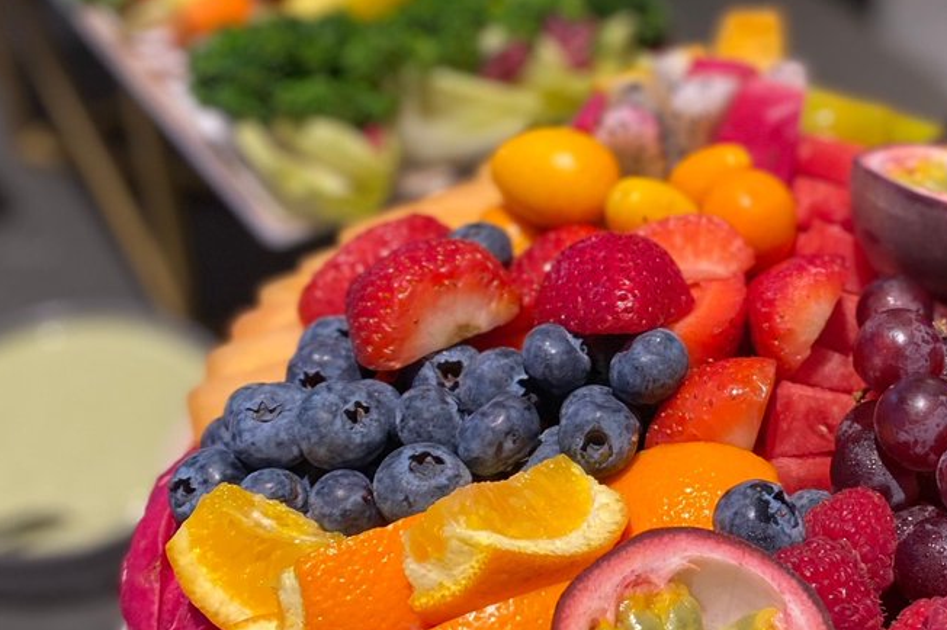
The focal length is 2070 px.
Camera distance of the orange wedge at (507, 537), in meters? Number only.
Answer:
0.426
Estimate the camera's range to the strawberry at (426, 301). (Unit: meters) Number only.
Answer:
0.478
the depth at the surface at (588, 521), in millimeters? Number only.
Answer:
437
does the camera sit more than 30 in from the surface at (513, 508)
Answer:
no
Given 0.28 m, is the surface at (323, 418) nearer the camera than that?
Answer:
no
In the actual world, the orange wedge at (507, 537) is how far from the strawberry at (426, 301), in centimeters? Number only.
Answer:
7.8
